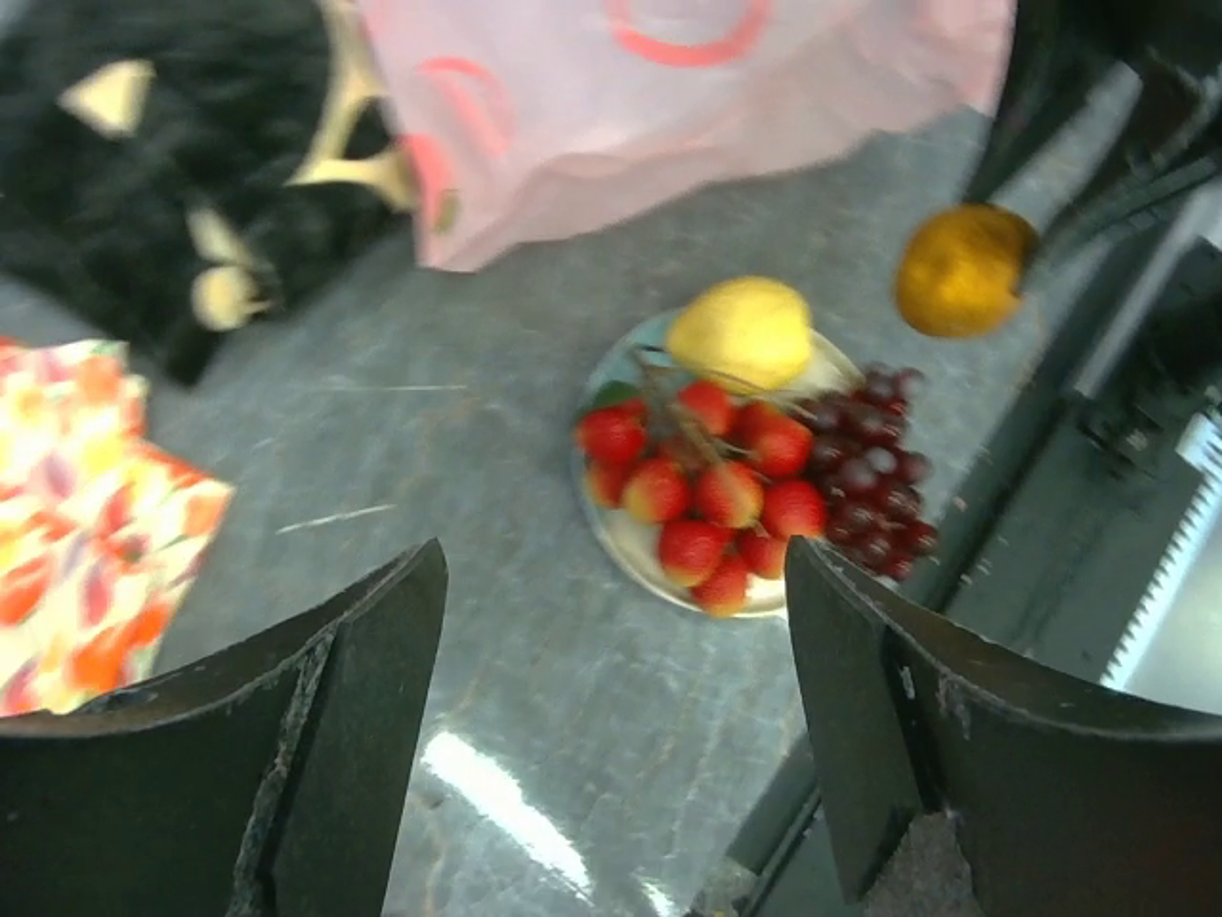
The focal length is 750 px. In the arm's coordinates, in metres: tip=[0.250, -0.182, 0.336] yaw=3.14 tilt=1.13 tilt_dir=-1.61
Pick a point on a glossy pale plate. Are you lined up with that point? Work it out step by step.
Glossy pale plate: pixel (631, 543)
Where the gripper would land if lowered vertically: (575, 622)
Gap right in the picture ≈ 0.034 m
Gap up in the picture ≈ 0.048 m
Picture right, in the arm's axes = (cos(yaw), sin(yaw)) = (cos(3.14), sin(3.14)) = (-1.000, 0.002)
Picture up, in the arm's axes = (-sin(yaw), cos(yaw)) = (-0.002, -1.000)
Move = gap right × picture right + gap up × picture up = 0.034 × (-1.000, 0.002) + 0.048 × (-0.002, -1.000) = (-0.034, -0.048) m
Goal = tip + move = (0.250, -0.182) + (-0.034, -0.048) = (0.216, -0.230) m
Length of the move = √((-0.034)² + (-0.048)²) = 0.059 m
Lined up (within 0.02 m)? 0.059 ≥ 0.02, so no
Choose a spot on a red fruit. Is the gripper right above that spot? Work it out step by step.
Red fruit: pixel (694, 545)
Where the gripper would land if lowered vertically: (575, 622)
Gap right in the picture ≈ 0.063 m
Gap up in the picture ≈ 0.039 m
Picture right, in the arm's axes = (cos(yaw), sin(yaw)) = (cos(3.14), sin(3.14)) = (-1.000, 0.002)
Picture up, in the arm's axes = (-sin(yaw), cos(yaw)) = (-0.002, -1.000)
Move = gap right × picture right + gap up × picture up = 0.063 × (-1.000, 0.002) + 0.039 × (-0.002, -1.000) = (-0.063, -0.039) m
Goal = tip + move = (0.250, -0.182) + (-0.063, -0.039) = (0.187, -0.221) m
Length of the move = √((-0.063)² + (-0.039)²) = 0.074 m
Lined up (within 0.02 m)? 0.074 ≥ 0.02, so no
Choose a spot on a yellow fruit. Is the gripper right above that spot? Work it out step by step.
Yellow fruit: pixel (739, 335)
Where the gripper would land if lowered vertically: (575, 622)
Gap right in the picture ≈ 0.092 m
Gap up in the picture ≈ 0.161 m
Picture right, in the arm's axes = (cos(yaw), sin(yaw)) = (cos(3.14), sin(3.14)) = (-1.000, 0.002)
Picture up, in the arm's axes = (-sin(yaw), cos(yaw)) = (-0.002, -1.000)
Move = gap right × picture right + gap up × picture up = 0.092 × (-1.000, 0.002) + 0.161 × (-0.002, -1.000) = (-0.092, -0.161) m
Goal = tip + move = (0.250, -0.182) + (-0.092, -0.161) = (0.158, -0.343) m
Length of the move = √((-0.092)² + (-0.161)²) = 0.185 m
Lined up (within 0.02 m)? 0.185 ≥ 0.02, so no
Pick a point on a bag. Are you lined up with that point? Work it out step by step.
Bag: pixel (548, 119)
Where the gripper would land if lowered vertically: (575, 622)
Gap right in the picture ≈ -0.020 m
Gap up in the picture ≈ 0.250 m
Picture right, in the arm's axes = (cos(yaw), sin(yaw)) = (cos(3.14), sin(3.14)) = (-1.000, 0.002)
Picture up, in the arm's axes = (-sin(yaw), cos(yaw)) = (-0.002, -1.000)
Move = gap right × picture right + gap up × picture up = -0.020 × (-1.000, 0.002) + 0.250 × (-0.002, -1.000) = (0.019, -0.250) m
Goal = tip + move = (0.250, -0.182) + (0.019, -0.250) = (0.269, -0.432) m
Length of the move = √(0.019² + (-0.250)²) = 0.251 m
Lined up (within 0.02 m)? 0.251 ≥ 0.02, so no
